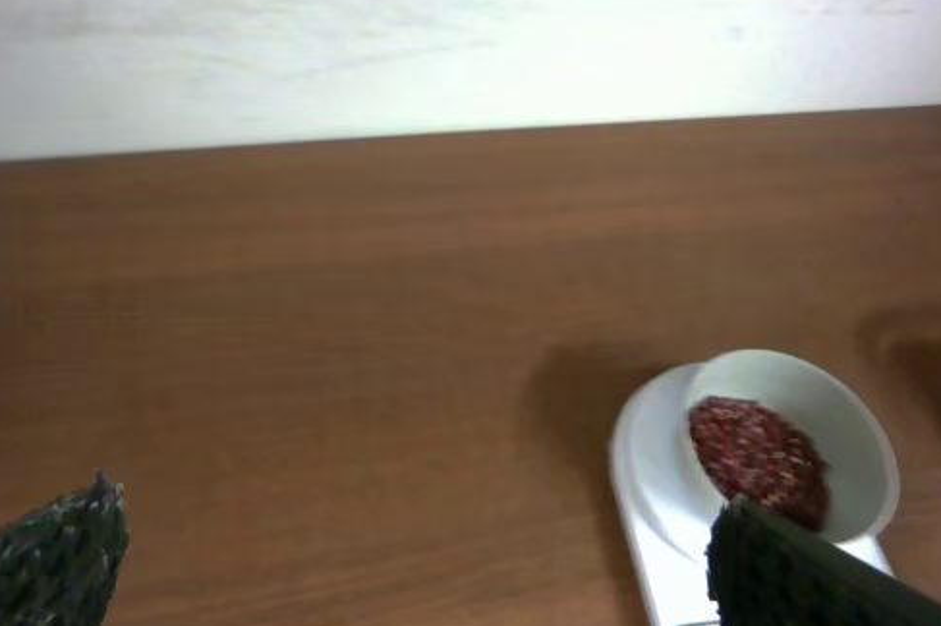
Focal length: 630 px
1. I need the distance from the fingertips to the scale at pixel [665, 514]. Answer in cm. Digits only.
33.2
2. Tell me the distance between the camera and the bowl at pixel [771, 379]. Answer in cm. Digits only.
40.5
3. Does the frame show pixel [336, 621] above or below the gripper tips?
below
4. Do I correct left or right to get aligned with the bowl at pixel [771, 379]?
right
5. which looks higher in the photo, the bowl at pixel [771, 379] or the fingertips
the bowl at pixel [771, 379]
